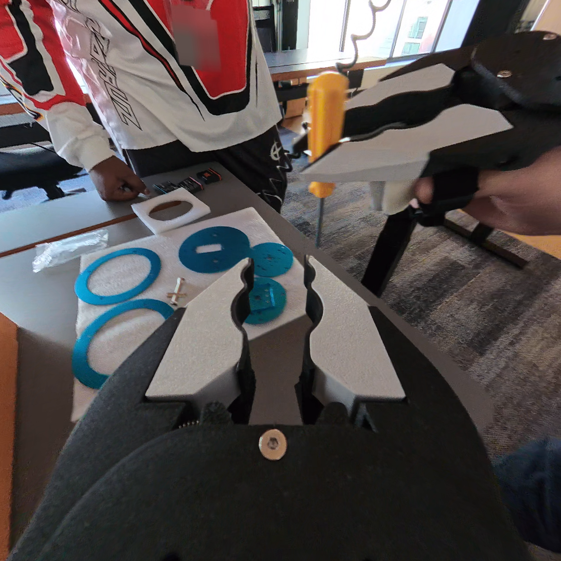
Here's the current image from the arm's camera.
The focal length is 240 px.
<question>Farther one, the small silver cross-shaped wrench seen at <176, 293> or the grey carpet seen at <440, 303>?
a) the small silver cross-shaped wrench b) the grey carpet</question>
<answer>b)</answer>
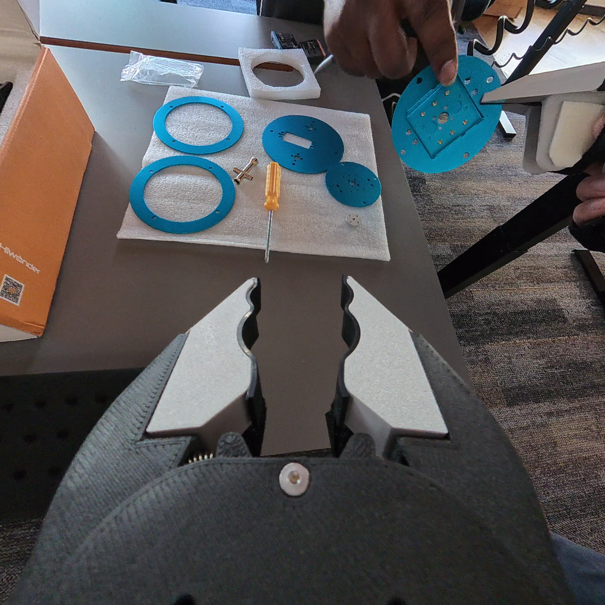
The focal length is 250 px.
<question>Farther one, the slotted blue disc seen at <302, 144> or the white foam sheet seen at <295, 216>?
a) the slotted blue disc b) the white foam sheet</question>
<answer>a)</answer>
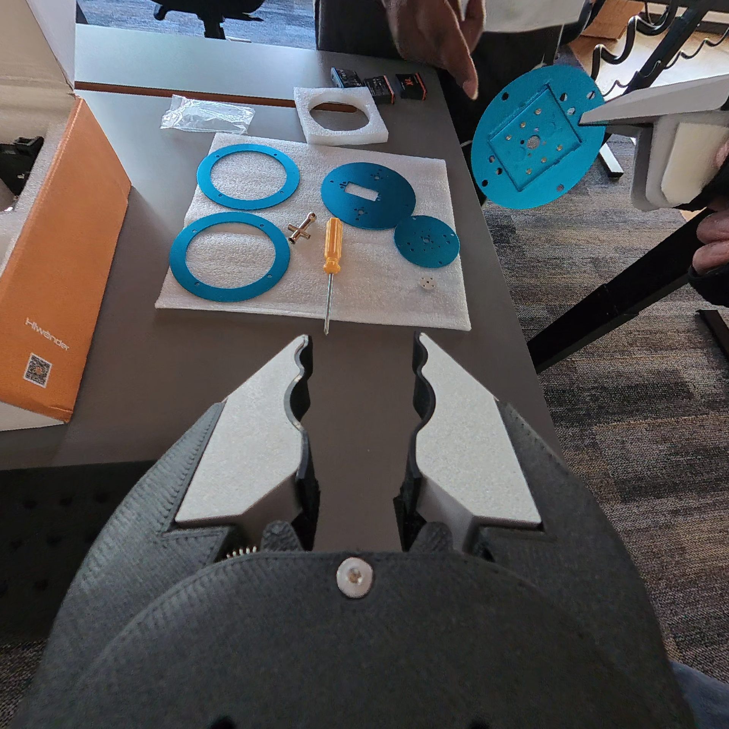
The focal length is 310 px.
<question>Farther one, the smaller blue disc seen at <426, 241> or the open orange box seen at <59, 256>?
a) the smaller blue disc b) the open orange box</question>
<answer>a)</answer>
